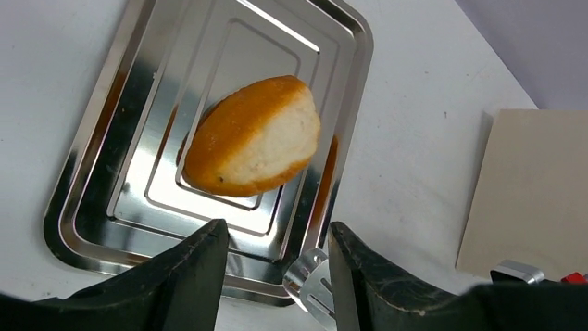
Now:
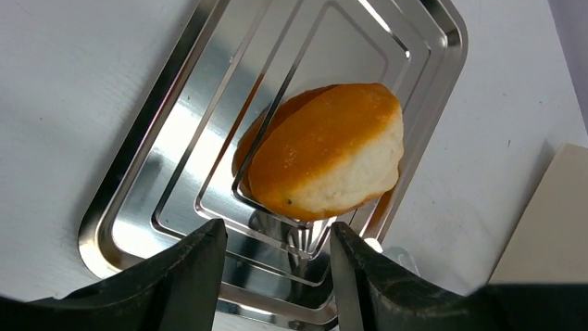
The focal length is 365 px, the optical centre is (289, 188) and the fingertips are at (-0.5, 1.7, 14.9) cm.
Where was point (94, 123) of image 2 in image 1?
[46, 139]
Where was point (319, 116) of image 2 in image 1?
[232, 104]
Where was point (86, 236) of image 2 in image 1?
[50, 231]
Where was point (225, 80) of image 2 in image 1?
[152, 92]
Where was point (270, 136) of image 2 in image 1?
[198, 130]
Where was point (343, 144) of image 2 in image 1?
[252, 121]
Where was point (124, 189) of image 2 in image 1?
[78, 189]
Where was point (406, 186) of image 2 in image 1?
[343, 162]
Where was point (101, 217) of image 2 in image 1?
[60, 214]
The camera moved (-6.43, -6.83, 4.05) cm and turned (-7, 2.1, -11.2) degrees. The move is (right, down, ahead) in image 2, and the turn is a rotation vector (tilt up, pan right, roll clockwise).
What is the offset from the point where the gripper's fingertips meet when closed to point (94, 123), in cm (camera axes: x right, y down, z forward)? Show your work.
In image 1: (46, 139)
Lens distortion: small
Corrected for the turn = (46, 139) rotated by (7, -2.1, 11.2) degrees = (37, 40)
Parallax in y = 40 - 123 = -83 px
Pixels from centre = 40 - 188 = -148 px
Depth = (focal length * move down - pixels from centre * move ahead) / parallax = (365 * (-6.83) - (-148) * 4.05) / (-83) = (-2492.95 - (-599.4)) / (-83) = -1893.55 / (-83) = 22.8 cm
Right of the camera = (x - centre x) * depth / focal length = (94 - 289) * 22.8 / 365 = -12.2 cm
Down from the camera = (y - centre y) * depth / focal length = (123 - 188) * 22.8 / 365 = -4.1 cm
From the fingertips = (right, down, depth) - fingertips = (-12.2, -4.1, 22.8) - (-0.5, 1.7, 14.9) = (-11.7, -5.8, 7.9) cm
Between the fingers? no
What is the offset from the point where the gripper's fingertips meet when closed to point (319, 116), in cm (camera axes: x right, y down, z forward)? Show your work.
In image 1: (232, 104)
Lens distortion: small
Corrected for the turn = (232, 104) rotated by (7, -2.1, 11.2) degrees = (239, 44)
Parallax in x = 239 - 319 = -80 px
Pixels from centre = 239 - 289 = -50 px
Depth = (focal length * move right - pixels from centre * move ahead) / parallax = (365 * (-6.43) - (-50) * 4.05) / (-80) = (-2346.95 - (-202.5)) / (-80) = -2144.45 / (-80) = 26.8 cm
Right of the camera = (x - centre x) * depth / focal length = (319 - 289) * 26.8 / 365 = 2.2 cm
Down from the camera = (y - centre y) * depth / focal length = (116 - 188) * 26.8 / 365 = -5.3 cm
From the fingertips = (right, down, depth) - fingertips = (2.2, -5.3, 26.8) - (-0.5, 1.7, 14.9) = (2.7, -7.0, 11.9) cm
Between the fingers? no
